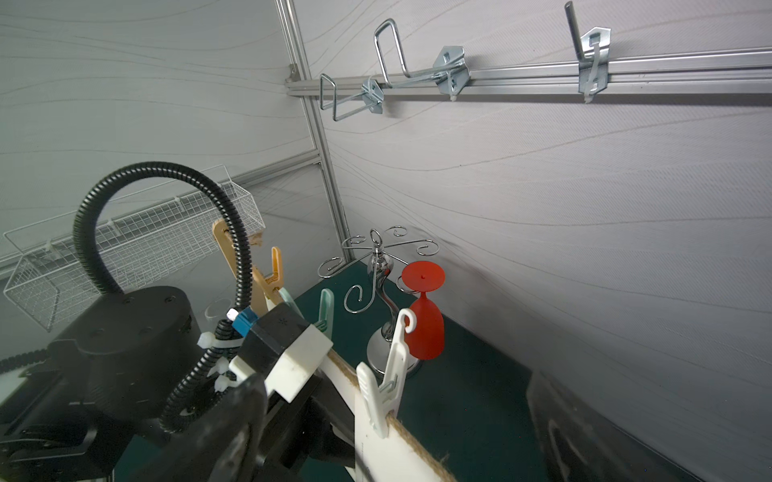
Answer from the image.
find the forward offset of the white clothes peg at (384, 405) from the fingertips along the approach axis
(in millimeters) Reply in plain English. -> The approach-axis offset between the TCP and the white clothes peg at (384, 405) is 43 mm.
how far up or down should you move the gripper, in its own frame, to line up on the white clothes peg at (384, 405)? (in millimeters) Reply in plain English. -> For the arm to point straight at the white clothes peg at (384, 405), its up/down shift in the gripper's frame is 74 mm down.
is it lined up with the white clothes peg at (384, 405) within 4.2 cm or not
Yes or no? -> No
